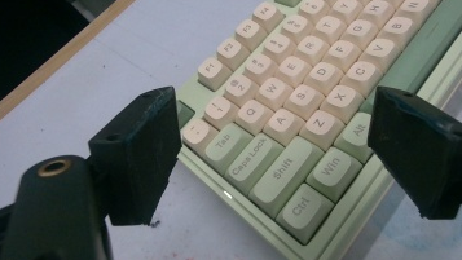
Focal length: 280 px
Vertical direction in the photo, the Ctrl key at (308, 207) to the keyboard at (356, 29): up.
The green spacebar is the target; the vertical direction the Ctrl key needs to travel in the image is up.
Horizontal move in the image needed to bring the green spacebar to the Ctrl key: left.
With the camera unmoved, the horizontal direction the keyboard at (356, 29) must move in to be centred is left.
